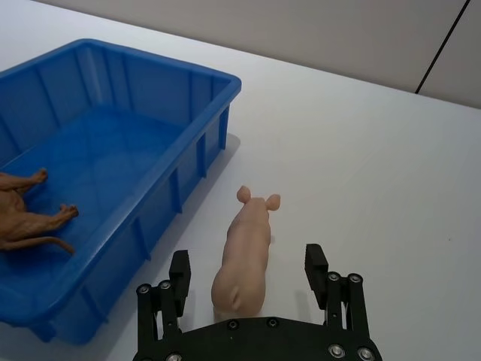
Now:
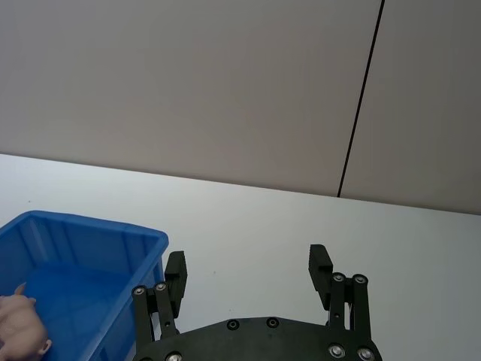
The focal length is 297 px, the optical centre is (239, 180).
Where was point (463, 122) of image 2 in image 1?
out of view
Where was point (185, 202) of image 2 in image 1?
[244, 73]
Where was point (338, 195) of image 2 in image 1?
[417, 91]
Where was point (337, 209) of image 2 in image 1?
[415, 105]
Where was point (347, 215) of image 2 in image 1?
[427, 112]
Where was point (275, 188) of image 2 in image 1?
[344, 75]
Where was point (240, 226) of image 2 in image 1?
[306, 104]
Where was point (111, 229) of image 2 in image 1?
[176, 67]
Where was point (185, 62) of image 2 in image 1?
out of view
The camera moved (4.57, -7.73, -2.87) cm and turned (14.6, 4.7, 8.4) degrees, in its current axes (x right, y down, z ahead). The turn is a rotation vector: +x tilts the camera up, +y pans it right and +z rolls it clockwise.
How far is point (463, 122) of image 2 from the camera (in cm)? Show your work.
Same point in image 1: out of view, so can't triangulate
Depth ≈ 42.8 cm
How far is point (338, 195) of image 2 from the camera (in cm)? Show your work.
Same point in image 1: (417, 91)
Lens distortion: small
Without the rotation = (417, 91) rotated by (-14.6, -4.7, -8.4) degrees = (370, 150)
Disparity in y = 150 - 195 = -45 px
Pixels from centre = 150 - 180 = -30 px
Depth = (focal length * move down - pixels from centre * move ahead) / disparity = (297 * (-7.73) - (-30) * (-2.87)) / (-45) = (-2295.81 - 86.1) / (-45) = -2381.91 / (-45) = 52.9 cm
